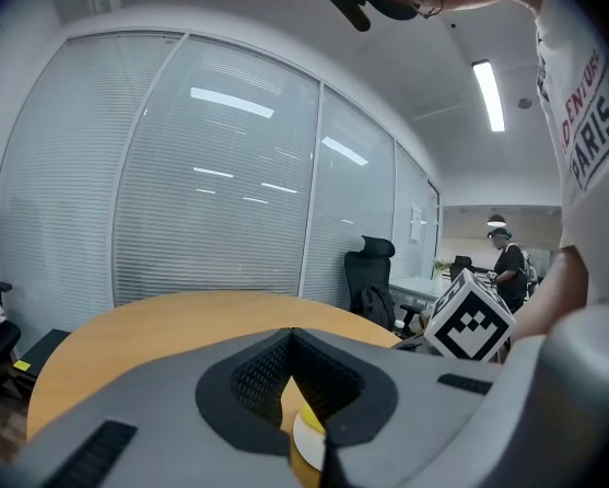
> I wonder if the spot at (335, 219) is further away from the camera than the spot at (391, 194). True or false?
False
> How far is the spot at (266, 301) from me, looking through this camera in millimeters?
Depth: 752 millimetres.
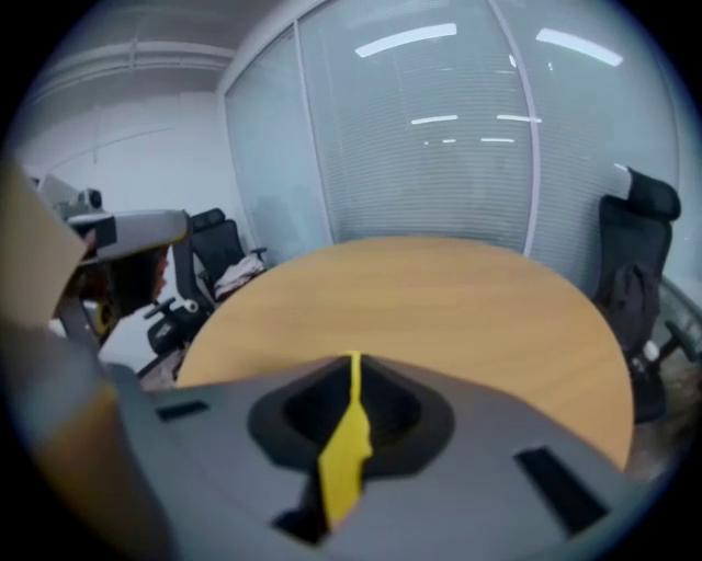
> I wonder if the spot at (237, 237) is further away from the camera than the spot at (323, 140). True or false?
True
> How far is the spot at (417, 195) from me, looking through this camera in millimeters?
Depth: 703 millimetres.
